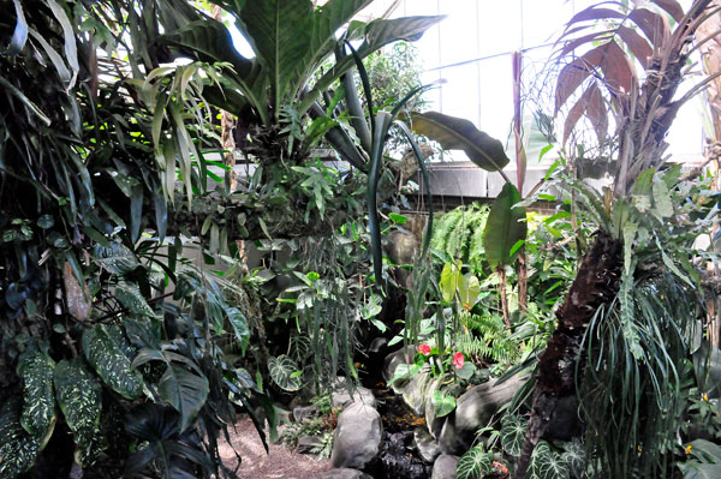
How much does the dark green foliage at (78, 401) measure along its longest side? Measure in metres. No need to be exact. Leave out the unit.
0.3
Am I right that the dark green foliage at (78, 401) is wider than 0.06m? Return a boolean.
true
